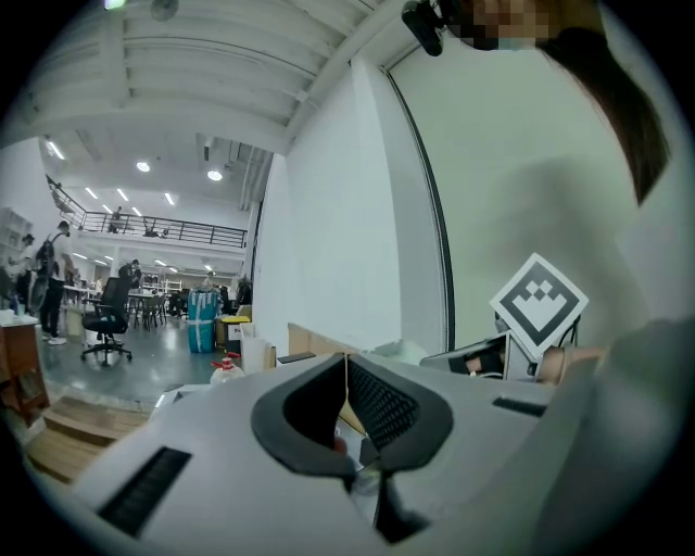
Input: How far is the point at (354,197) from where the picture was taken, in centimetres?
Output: Somewhere near 48.3 cm.
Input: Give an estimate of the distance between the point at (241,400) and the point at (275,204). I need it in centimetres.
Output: Approximately 185.9 cm.
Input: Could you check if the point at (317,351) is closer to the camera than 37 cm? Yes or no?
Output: no
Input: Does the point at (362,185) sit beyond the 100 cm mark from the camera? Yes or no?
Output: no
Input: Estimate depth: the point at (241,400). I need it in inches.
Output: Looks like 2.1 in.
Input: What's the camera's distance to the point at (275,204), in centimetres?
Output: Close to 156.6 cm.
